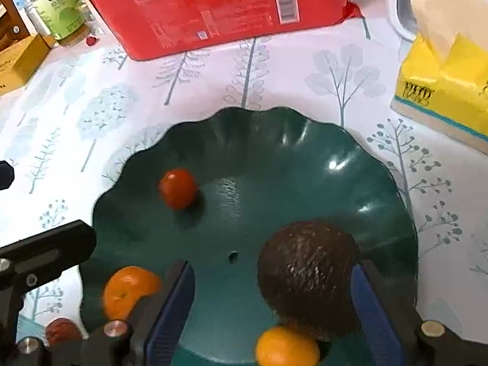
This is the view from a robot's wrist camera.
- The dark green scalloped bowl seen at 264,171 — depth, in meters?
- 0.240 meters
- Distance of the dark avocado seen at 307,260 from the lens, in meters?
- 0.154 meters
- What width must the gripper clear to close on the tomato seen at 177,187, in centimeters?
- 2.7 centimeters
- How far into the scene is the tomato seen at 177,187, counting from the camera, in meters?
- 0.226 meters
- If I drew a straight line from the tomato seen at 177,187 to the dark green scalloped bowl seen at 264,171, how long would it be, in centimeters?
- 6.6 centimeters
